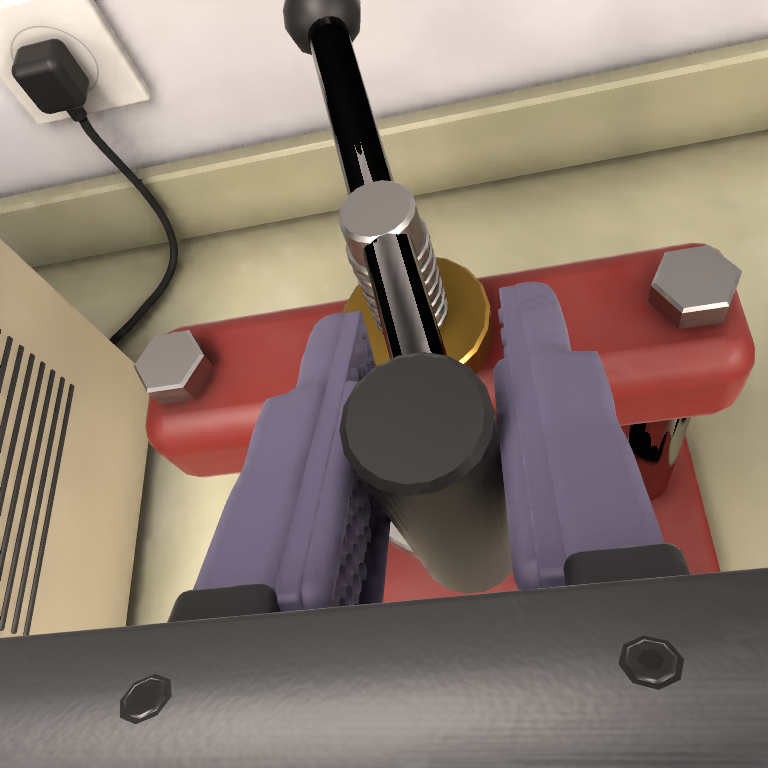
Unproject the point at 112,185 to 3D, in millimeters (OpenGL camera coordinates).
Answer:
(-201, 147, -541)

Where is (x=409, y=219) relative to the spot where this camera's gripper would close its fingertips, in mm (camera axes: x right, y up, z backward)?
(-5, 39, -44)

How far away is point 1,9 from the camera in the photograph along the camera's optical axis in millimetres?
421

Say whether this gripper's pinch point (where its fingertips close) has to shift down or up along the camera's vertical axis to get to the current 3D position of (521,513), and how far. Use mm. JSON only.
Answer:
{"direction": "down", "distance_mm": 21}

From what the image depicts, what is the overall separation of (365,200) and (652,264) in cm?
11.1

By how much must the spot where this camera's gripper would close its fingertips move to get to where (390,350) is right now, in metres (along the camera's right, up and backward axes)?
(-0.010, 0.003, -0.029)

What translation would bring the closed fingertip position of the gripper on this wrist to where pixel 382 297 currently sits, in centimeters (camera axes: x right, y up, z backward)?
(-1.2, 1.7, -3.5)

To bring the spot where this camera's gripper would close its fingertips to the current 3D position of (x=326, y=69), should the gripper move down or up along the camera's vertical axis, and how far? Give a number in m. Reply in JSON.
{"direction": "up", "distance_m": 0.095}

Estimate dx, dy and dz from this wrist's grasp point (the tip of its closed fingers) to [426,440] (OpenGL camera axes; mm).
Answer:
(-6, -13, 54)

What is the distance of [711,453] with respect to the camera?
0.423 meters

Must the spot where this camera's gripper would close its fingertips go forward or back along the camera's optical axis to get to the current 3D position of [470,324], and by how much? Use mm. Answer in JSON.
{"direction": "forward", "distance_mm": 88}

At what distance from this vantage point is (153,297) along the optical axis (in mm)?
566

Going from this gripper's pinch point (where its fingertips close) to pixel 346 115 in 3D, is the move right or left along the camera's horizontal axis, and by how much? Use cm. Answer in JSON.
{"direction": "left", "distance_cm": 2.3}

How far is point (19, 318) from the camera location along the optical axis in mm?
386

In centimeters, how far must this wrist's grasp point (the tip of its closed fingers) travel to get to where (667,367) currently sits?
11.7

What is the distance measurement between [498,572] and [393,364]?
0.059 metres

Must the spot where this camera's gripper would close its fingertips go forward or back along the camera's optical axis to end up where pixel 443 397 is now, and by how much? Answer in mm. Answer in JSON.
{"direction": "back", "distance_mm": 52}

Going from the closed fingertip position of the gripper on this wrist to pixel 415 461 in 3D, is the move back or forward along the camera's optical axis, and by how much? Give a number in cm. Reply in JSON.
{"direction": "back", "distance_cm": 5.5}

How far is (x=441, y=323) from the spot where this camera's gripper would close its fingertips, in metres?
0.087

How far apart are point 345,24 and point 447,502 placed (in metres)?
0.203
